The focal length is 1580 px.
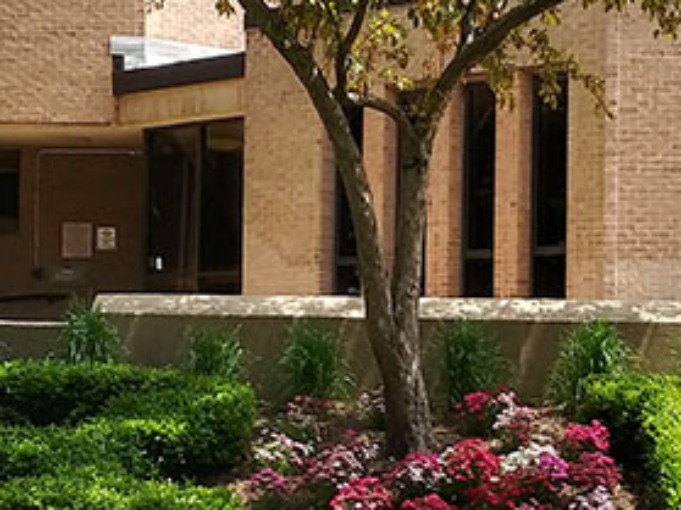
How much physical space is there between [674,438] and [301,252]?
884 centimetres

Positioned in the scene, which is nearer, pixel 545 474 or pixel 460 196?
pixel 545 474

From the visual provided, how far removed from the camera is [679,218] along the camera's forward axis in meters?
15.3

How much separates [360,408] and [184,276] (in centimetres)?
1097

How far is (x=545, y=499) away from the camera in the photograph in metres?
9.82

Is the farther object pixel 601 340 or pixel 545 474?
pixel 601 340

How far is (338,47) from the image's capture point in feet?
35.2

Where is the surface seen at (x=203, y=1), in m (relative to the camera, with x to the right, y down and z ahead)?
(-2.01, -3.75, 23.53)

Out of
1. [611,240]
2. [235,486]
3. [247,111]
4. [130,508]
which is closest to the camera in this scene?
[130,508]

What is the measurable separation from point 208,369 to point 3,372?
163 cm

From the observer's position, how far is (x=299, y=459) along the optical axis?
1061 cm

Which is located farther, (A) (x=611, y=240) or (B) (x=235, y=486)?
(A) (x=611, y=240)

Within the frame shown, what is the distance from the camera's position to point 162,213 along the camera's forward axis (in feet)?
75.9

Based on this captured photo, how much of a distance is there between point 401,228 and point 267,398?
8.02ft

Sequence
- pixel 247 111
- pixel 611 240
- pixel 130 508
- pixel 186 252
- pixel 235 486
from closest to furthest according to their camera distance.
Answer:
pixel 130 508 < pixel 235 486 < pixel 611 240 < pixel 247 111 < pixel 186 252

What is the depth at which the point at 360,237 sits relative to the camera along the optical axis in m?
10.9

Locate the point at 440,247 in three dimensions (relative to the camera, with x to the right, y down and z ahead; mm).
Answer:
(1068, -78, 16831)

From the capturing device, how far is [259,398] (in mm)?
12685

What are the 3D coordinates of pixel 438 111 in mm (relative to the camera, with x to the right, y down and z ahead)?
(670, -986, 10831)

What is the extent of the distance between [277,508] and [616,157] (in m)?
6.71

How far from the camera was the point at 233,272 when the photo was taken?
71.7 feet

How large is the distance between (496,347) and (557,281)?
13.1ft

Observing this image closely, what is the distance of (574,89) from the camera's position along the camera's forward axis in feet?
51.9
